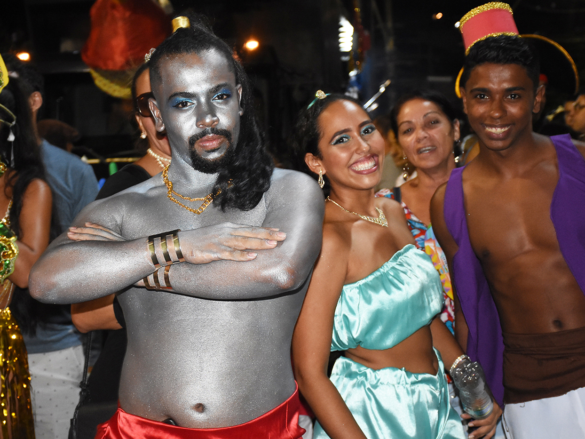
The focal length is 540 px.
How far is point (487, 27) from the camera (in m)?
2.600
